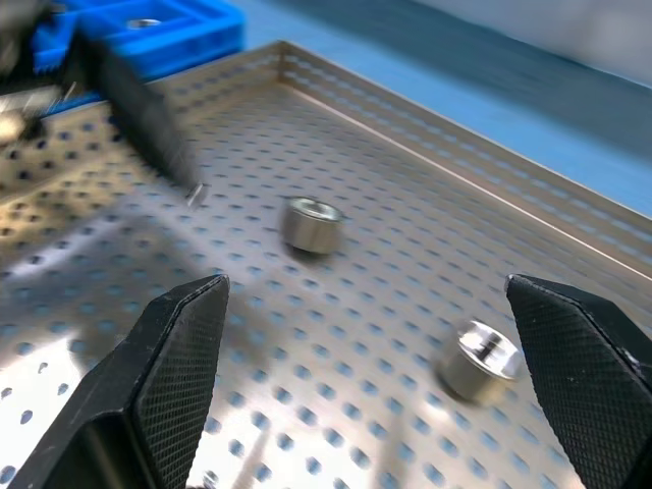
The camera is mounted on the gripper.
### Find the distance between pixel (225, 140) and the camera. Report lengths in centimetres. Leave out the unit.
31.9

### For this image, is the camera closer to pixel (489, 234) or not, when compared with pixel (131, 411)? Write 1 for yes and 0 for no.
0

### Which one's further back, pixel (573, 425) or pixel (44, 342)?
pixel (44, 342)

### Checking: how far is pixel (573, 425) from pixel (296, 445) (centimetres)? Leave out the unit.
13.1

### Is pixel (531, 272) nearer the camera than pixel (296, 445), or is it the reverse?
pixel (296, 445)

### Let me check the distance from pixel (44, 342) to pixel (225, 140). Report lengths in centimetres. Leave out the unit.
19.2

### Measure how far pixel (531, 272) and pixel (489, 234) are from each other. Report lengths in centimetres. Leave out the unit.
3.9

